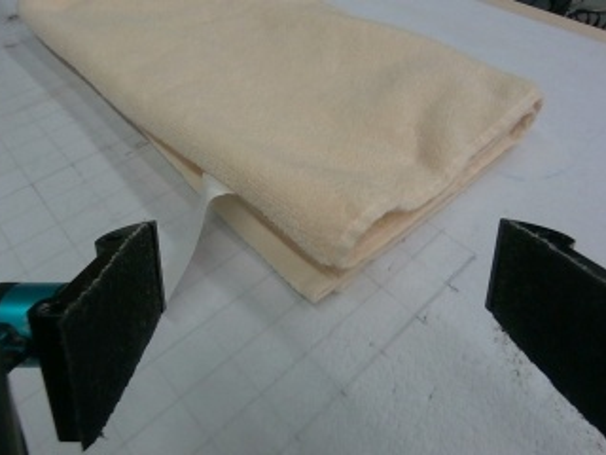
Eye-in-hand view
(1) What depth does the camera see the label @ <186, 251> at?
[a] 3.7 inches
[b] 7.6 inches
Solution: b
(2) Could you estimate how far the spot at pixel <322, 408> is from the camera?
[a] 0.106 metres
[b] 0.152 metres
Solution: b
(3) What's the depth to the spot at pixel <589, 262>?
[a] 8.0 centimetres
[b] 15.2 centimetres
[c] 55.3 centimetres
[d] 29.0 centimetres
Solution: a
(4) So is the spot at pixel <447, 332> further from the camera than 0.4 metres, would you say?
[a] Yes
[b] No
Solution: b
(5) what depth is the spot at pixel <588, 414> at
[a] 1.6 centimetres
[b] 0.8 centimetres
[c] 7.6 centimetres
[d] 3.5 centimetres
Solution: c
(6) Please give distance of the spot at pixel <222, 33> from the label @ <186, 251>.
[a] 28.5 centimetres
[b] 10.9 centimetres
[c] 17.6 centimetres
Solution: c
